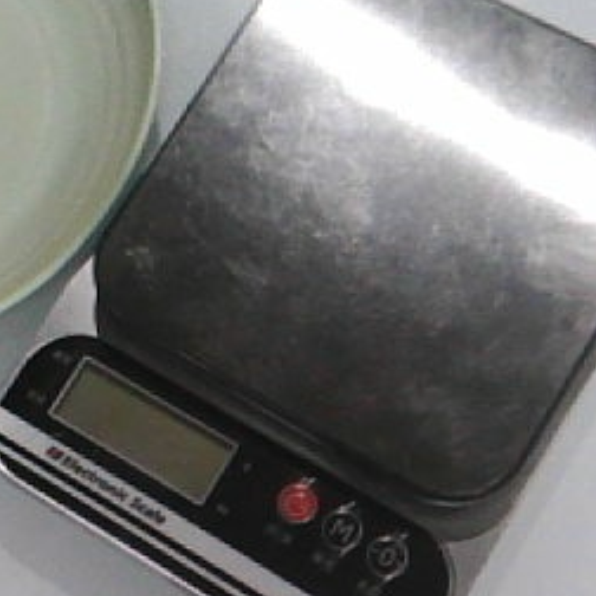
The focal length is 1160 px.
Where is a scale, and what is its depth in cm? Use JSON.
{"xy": [303, 374], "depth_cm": 32.9}
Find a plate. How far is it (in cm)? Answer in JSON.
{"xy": [24, 145], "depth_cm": 39.1}
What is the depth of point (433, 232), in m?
0.335
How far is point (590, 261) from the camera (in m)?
0.328
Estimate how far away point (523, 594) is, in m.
0.346
